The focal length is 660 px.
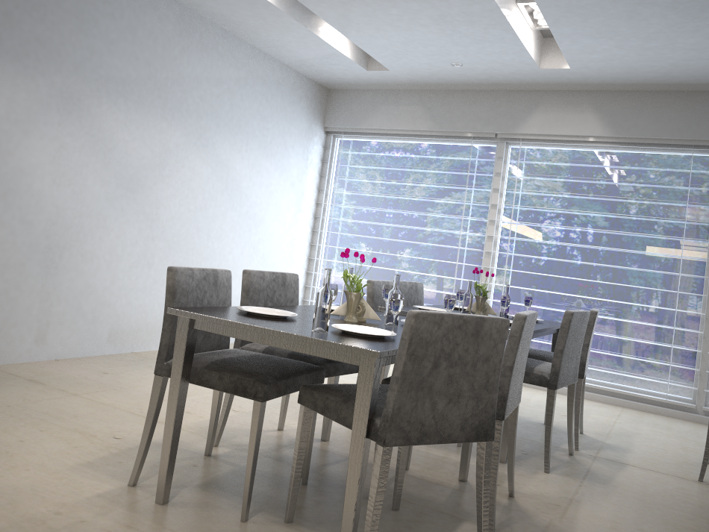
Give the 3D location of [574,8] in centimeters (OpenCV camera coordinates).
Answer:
(130, -152, 380)

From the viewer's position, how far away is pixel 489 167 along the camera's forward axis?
5.93 meters

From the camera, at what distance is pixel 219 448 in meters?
2.86

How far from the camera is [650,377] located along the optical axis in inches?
208

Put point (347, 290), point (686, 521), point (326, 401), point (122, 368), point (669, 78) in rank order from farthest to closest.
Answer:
1. point (669, 78)
2. point (122, 368)
3. point (686, 521)
4. point (347, 290)
5. point (326, 401)

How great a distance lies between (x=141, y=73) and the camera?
437cm

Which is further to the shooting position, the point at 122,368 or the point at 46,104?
the point at 122,368

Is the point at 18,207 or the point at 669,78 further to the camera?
the point at 669,78

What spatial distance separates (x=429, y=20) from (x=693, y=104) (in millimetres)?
2292

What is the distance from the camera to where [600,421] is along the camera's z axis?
451cm

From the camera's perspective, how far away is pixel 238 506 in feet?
7.49

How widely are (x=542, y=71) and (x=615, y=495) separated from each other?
10.8 feet

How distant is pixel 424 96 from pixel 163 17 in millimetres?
2551

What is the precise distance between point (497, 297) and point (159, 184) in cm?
302

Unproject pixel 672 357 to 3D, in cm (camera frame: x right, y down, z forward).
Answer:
(247, 71, 521)

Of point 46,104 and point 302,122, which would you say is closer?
point 46,104

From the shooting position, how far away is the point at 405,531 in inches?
89.3

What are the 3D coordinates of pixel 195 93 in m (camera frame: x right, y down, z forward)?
(-1.19, -1.29, 4.86)

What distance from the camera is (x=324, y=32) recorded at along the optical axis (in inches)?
196

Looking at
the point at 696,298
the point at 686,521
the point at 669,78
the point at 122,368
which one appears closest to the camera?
the point at 686,521

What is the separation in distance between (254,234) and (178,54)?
67.9 inches

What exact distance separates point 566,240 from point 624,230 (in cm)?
47

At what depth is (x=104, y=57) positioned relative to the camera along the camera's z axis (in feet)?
13.4
